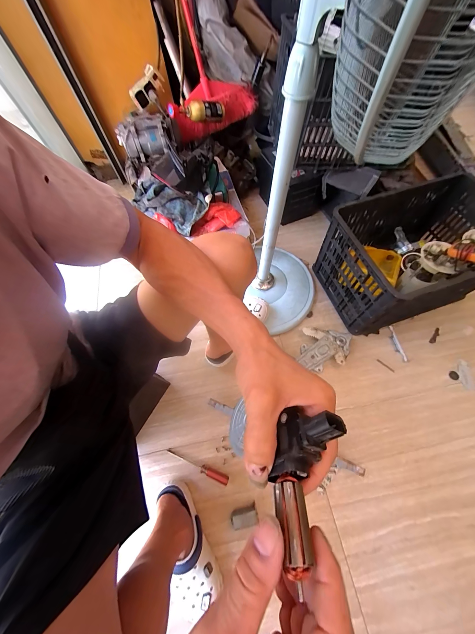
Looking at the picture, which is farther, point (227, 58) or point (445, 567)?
point (227, 58)

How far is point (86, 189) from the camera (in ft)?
0.76

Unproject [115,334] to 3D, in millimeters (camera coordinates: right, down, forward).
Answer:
(-238, 34, 443)

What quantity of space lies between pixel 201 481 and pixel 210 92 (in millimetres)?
1307

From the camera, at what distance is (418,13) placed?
0.373ft

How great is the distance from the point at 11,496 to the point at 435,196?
1.26 metres

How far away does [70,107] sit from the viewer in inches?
31.58

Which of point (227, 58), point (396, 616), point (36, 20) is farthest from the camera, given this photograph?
point (227, 58)

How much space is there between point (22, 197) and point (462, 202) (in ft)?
3.64

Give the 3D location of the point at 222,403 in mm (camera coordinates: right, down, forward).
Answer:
(-47, 267, 700)

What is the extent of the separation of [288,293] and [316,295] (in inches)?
5.12

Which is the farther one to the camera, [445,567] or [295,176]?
[295,176]

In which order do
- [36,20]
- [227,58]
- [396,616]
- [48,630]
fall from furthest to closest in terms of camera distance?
[227,58] → [36,20] → [396,616] → [48,630]

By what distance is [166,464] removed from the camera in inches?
25.52

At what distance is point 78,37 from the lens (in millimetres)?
691

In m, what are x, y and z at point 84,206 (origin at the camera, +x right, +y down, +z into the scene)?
(-0.152, -0.110, 0.226)

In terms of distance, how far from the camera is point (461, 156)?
97.5cm

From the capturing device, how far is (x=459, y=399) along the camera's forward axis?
26.53 inches

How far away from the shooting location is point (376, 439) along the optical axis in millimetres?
656

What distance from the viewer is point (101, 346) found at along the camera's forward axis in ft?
1.41

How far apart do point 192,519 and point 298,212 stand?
1.07 metres

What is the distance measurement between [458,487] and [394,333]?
16.81 inches

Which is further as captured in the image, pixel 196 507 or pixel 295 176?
pixel 295 176
